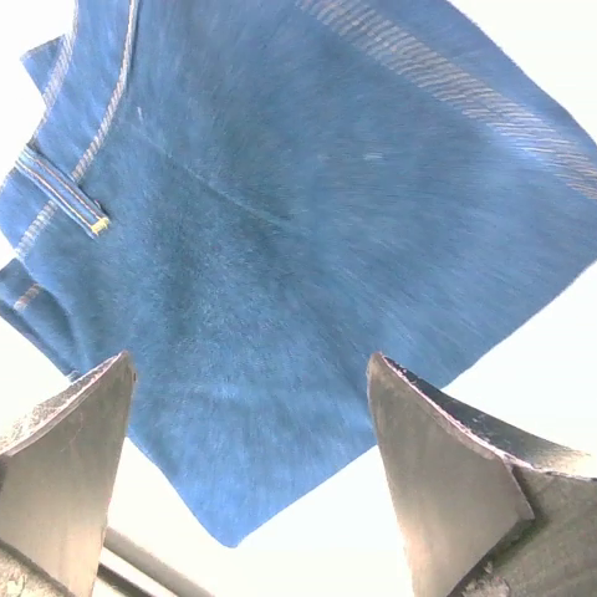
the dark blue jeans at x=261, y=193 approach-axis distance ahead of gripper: 8.8 cm.
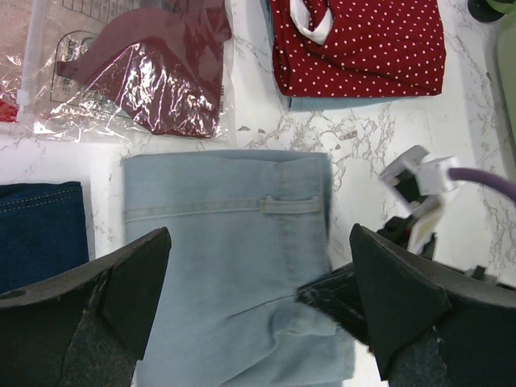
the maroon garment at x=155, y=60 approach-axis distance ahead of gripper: 21.6 cm.
